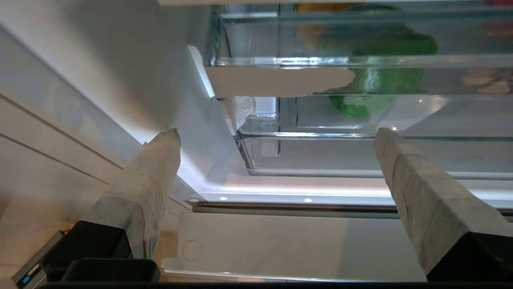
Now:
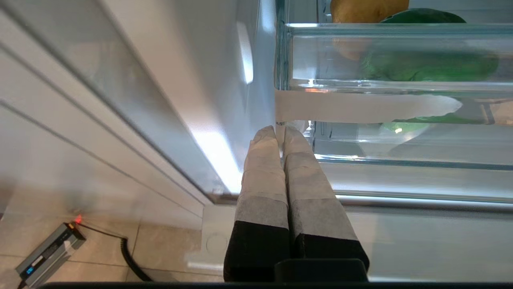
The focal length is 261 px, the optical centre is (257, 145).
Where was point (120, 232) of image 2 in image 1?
hidden
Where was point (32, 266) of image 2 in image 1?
[28, 275]
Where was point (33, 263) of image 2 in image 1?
[29, 272]
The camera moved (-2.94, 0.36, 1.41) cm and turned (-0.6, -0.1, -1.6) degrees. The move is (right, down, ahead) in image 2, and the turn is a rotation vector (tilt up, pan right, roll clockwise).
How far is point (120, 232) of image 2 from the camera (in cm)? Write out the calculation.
Same point in image 1: hidden, so can't triangulate
Estimated depth ≈ 92.7 cm
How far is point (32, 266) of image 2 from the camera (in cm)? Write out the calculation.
Same point in image 1: (28, 275)
Lens distortion: small
Corrected for the turn = (28, 275) rotated by (0.6, 0.1, 1.6) degrees = (26, 265)
Shift in x = 26 − 32 = -6 px, too small to triangulate
Estimated depth ≈ 81.5 cm
